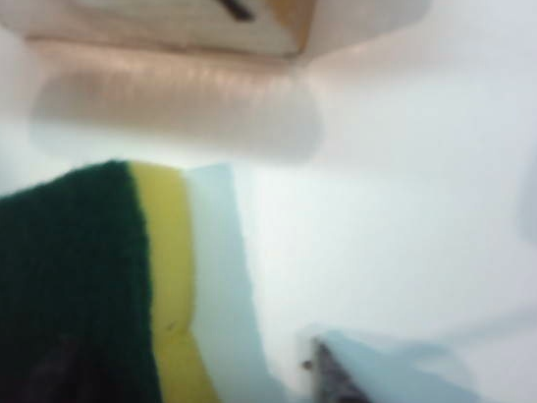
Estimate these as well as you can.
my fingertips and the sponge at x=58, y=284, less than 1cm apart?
Nope

